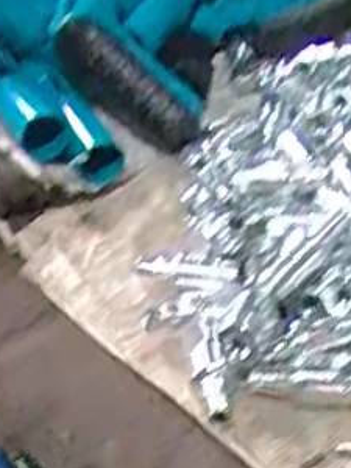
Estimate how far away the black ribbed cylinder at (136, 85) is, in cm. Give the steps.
Edge pixels: (59, 27), (183, 148)
Real span ≈ 10.8 cm
Span in pixels = sqrt((183 - 59)^2 + (148 - 27)^2) = 173 px
Focal length ≈ 910 px
Depth = focal length * real span / span in pixels = 910 * 10.8 / 173 = 56.8 cm
